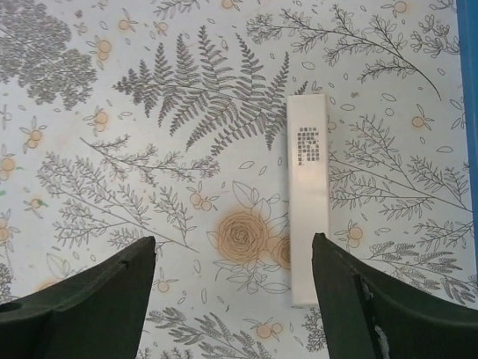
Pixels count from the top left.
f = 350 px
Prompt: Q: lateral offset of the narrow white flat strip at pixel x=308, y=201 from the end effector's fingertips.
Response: Right by 0.053m

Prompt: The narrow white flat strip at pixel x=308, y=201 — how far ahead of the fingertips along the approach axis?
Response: 0.077m

